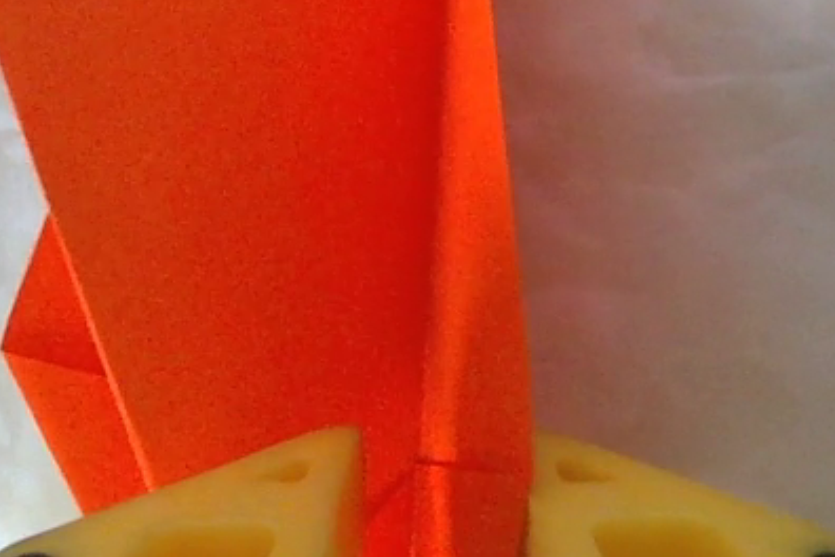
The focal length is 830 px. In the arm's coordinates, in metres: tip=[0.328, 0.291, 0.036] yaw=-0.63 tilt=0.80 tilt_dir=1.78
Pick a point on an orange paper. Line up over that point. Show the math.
Orange paper: at (245, 332)
Where the gripper would land: (546, 422)
Offset right in the picture ≈ -0.021 m
Offset up in the picture ≈ 0.015 m
Picture right, in the arm's axes = (cos(yaw), sin(yaw)) = (cos(-0.63), sin(-0.63)) = (0.808, -0.589)
Picture up, in the arm's axes = (-sin(yaw), cos(yaw)) = (0.589, 0.808)
Move = offset right * picture right + offset up * picture up = -0.021 * (0.808, -0.589) + 0.015 * (0.589, 0.808) = (-0.008, 0.024) m
New position = tip + move = (0.328, 0.291) + (-0.008, 0.024) = (0.320, 0.315) m
Distance to move = sqrt((-0.008)^2 + 0.024^2) = 0.025 m
Lined up before the move (within 0.02 m)? 0.025 >= 0.02, so no
